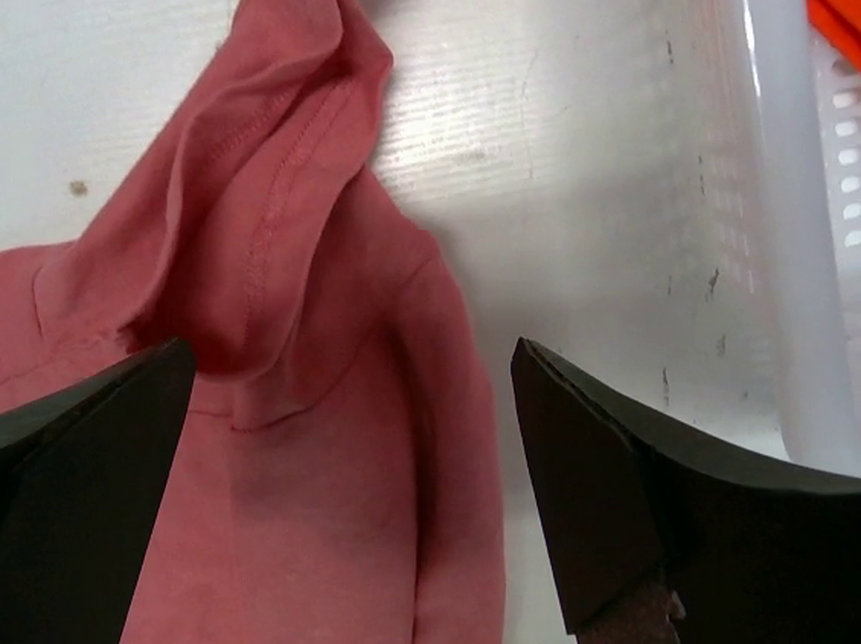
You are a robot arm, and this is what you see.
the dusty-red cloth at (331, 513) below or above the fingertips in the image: below
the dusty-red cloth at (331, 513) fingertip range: 3.6 inches
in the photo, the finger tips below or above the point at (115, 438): above
